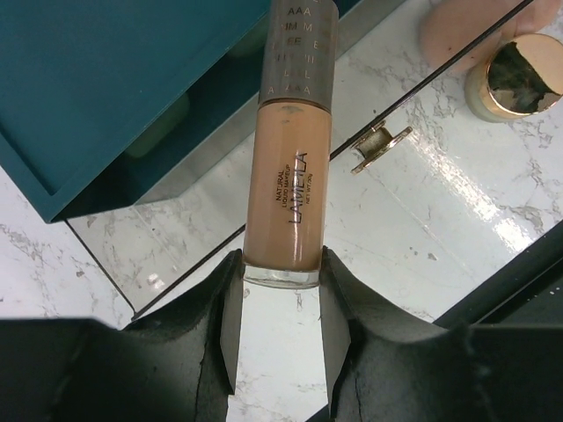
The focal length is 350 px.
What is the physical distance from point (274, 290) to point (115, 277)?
6.88 inches

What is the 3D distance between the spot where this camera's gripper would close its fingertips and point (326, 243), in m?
0.182

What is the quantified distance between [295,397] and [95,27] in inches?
13.94

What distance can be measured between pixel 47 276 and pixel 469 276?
44.1cm

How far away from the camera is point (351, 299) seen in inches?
3.48

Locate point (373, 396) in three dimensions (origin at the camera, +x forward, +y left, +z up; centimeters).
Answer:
(6.3, -1.6, -3.4)

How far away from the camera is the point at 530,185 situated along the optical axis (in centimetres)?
29.0

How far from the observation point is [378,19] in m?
0.283

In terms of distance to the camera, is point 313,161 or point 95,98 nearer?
point 313,161

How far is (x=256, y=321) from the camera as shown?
0.350 meters

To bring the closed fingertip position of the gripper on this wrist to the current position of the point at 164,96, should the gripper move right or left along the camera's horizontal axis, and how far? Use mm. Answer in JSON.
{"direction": "left", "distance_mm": 57}

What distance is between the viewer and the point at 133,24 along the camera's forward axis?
0.166 metres

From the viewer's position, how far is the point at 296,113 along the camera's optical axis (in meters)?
0.131

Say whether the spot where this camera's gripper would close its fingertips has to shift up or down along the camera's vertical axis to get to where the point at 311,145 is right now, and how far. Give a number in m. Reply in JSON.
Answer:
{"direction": "up", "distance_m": 0.044}

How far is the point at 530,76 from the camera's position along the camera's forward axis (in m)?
0.239

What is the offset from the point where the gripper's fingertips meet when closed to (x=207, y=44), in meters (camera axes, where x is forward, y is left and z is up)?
(0.012, 0.036, 0.098)

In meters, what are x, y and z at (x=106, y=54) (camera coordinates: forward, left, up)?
(0.170, 0.090, 0.079)

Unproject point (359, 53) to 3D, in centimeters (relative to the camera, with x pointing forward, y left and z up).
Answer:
(29.9, -6.3, 13.9)

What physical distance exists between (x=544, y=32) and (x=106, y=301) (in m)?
0.482

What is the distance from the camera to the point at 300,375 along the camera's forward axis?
350 mm

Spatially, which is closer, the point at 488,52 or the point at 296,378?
the point at 488,52

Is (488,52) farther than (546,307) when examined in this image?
No

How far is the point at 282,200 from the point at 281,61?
0.056 metres

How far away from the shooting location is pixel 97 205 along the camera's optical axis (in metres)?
0.224

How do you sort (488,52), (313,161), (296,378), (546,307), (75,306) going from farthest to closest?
(75,306) → (296,378) → (546,307) → (488,52) → (313,161)

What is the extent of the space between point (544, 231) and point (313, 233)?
0.267 metres

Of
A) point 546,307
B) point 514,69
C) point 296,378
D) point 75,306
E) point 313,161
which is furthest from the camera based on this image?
point 75,306
